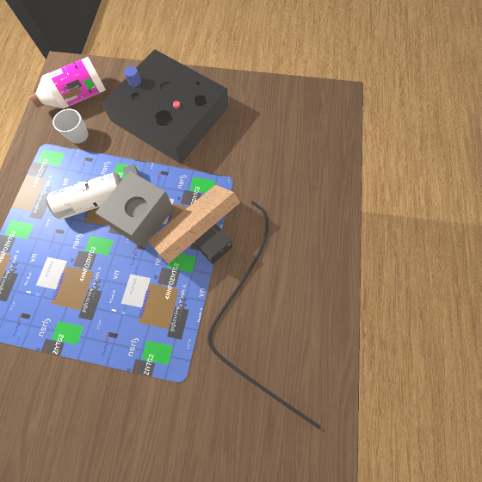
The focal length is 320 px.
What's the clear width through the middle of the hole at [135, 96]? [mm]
19
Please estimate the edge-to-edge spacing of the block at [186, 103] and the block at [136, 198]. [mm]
90
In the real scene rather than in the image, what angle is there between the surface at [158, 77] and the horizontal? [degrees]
0
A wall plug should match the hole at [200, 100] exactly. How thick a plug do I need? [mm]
28
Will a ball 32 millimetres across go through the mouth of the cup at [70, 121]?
yes
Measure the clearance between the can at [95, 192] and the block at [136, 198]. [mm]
6
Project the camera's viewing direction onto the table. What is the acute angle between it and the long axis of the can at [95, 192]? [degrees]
70
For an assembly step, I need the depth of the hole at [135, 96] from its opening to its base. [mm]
6
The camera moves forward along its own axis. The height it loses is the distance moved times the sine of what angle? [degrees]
72
